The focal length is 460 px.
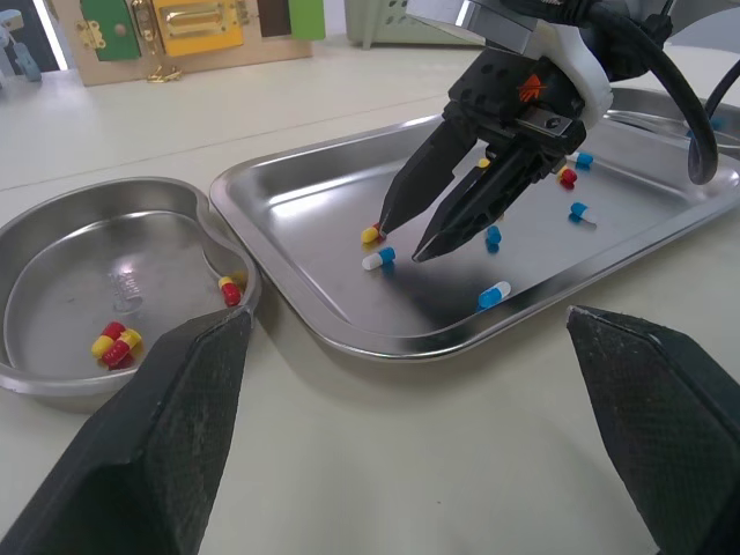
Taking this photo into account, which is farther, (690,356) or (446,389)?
(446,389)

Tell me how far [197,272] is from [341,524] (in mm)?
162

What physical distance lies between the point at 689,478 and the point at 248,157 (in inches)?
14.65

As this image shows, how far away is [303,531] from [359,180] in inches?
9.75

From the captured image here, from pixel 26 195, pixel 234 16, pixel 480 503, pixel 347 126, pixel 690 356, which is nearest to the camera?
pixel 690 356

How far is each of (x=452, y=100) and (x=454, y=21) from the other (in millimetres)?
47

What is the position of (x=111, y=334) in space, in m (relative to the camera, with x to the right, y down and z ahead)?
(-0.116, 0.025, 0.201)

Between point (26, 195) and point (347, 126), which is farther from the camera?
point (347, 126)

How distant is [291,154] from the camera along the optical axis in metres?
0.31

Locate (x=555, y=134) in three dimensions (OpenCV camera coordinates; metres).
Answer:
(0.074, -0.058, 0.183)

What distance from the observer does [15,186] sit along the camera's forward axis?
0.34 m

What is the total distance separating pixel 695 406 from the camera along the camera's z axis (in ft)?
0.21

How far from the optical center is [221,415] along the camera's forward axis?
8.1 centimetres

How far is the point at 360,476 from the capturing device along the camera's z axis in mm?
148

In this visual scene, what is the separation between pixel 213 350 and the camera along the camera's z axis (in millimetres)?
78

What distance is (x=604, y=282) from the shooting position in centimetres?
22.5

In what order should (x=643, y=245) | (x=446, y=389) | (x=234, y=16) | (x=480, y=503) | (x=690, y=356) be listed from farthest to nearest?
(x=234, y=16) > (x=643, y=245) > (x=446, y=389) > (x=480, y=503) > (x=690, y=356)

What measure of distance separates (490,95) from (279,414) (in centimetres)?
15.9

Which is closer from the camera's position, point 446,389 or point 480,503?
point 480,503

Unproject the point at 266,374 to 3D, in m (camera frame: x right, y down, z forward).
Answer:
(-0.043, 0.039, 0.184)

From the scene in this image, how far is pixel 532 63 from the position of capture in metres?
0.19

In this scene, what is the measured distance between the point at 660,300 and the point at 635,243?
29 millimetres

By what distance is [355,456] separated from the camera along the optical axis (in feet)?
0.51
